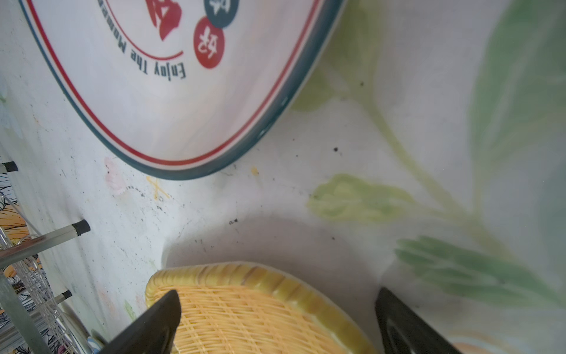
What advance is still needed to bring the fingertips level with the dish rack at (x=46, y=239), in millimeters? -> About 116 millimeters.
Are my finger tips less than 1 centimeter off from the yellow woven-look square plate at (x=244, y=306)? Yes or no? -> No
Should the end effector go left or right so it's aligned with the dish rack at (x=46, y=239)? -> Left.
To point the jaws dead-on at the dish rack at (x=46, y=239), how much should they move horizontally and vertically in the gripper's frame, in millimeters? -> 273 millimeters to the left; 68 millimeters down.
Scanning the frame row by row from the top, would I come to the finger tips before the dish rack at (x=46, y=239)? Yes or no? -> No.
